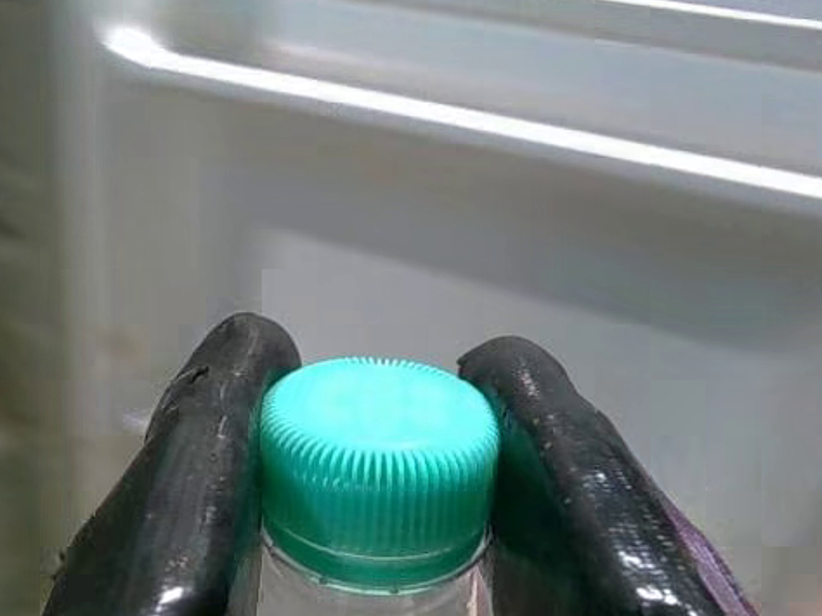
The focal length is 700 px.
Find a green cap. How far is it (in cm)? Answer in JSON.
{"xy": [380, 448], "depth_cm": 7.2}
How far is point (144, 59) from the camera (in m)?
0.30
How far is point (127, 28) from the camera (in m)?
0.29
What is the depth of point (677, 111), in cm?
23.5
